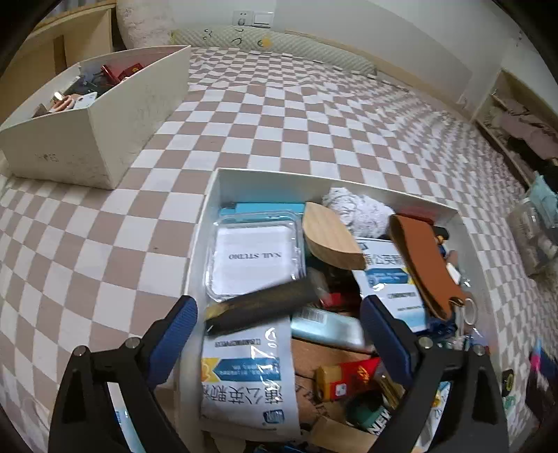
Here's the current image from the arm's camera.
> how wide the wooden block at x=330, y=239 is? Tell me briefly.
The width of the wooden block at x=330, y=239 is 3.2 cm.
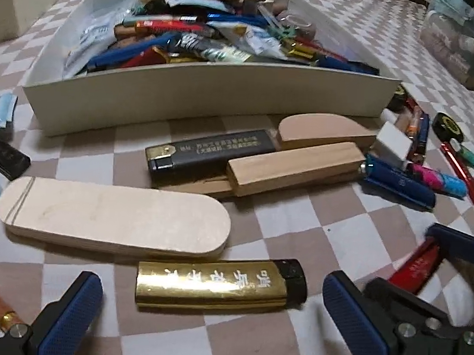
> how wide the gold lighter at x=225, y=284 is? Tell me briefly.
The width of the gold lighter at x=225, y=284 is 2.2 cm.
